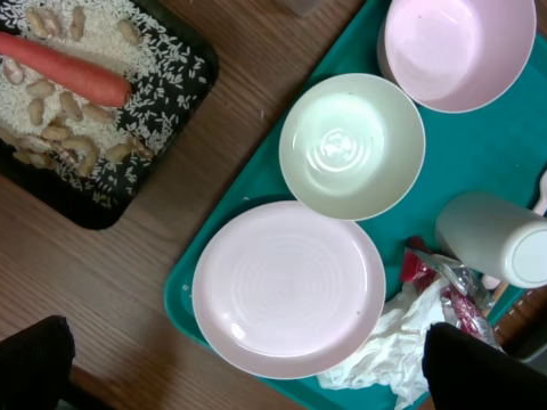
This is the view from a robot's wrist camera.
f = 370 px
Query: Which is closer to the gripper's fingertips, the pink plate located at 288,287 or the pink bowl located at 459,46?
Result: pink plate
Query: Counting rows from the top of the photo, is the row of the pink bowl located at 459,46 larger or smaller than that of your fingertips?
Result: smaller
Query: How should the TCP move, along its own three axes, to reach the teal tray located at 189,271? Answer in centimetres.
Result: left by 5.8, down by 14.5 and forward by 22.7
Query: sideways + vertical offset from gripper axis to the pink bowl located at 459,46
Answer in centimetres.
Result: right by 18.7 and up by 5.7
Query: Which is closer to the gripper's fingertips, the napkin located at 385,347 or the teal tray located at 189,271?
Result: teal tray
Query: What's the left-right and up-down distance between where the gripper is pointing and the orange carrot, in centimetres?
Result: left by 15.9 and up by 4.2
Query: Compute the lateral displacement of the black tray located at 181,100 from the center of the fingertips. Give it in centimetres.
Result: left by 6.0
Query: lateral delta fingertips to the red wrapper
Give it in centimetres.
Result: right by 18.3
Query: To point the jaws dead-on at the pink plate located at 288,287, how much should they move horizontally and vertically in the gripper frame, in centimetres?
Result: right by 4.0 and down by 16.5
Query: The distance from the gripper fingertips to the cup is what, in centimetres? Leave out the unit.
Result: 28.1
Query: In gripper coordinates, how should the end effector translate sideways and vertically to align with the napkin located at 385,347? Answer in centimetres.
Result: right by 13.6 and down by 21.6
